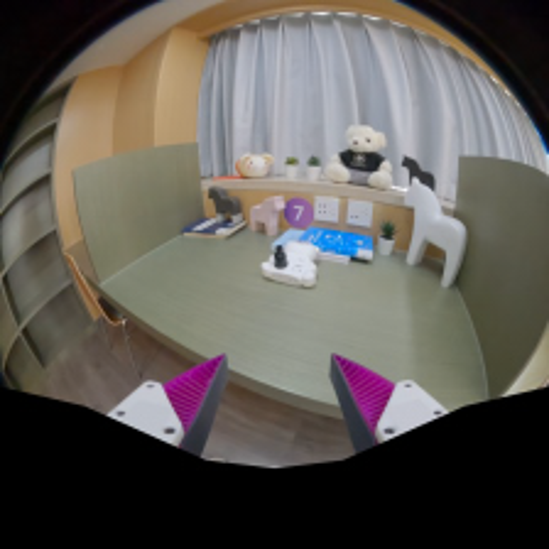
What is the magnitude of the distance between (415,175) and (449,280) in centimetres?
39.0

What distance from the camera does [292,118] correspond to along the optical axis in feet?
3.238

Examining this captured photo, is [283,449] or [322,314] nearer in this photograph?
[322,314]

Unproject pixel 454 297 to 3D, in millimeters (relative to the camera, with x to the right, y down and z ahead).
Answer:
(483, 65, 417)

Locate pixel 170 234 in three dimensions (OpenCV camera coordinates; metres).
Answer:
(-0.421, -0.160, 0.782)

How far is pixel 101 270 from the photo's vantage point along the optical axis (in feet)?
1.697

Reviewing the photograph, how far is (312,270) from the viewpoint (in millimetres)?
496

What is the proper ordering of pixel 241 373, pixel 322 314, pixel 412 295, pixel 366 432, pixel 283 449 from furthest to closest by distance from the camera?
pixel 283 449 → pixel 412 295 → pixel 322 314 → pixel 241 373 → pixel 366 432

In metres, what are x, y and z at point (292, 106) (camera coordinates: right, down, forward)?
(0.102, -0.957, 0.943)

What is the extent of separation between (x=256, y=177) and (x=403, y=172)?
2.315ft

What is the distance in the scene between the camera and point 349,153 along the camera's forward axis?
2.188 ft

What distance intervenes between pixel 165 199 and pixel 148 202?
8.5 centimetres

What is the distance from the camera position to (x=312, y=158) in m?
0.736

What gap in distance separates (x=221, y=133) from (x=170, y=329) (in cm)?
128.1

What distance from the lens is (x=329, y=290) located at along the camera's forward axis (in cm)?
48.1

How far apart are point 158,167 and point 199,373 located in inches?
31.11

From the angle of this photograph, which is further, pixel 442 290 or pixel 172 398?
pixel 442 290

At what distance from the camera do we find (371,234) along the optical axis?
685 millimetres

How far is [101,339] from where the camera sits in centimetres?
113.0

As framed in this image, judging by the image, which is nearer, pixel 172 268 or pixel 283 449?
pixel 172 268

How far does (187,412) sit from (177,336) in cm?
32.1

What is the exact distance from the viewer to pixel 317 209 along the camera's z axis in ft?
2.379

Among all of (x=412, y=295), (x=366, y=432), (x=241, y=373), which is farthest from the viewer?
(x=412, y=295)
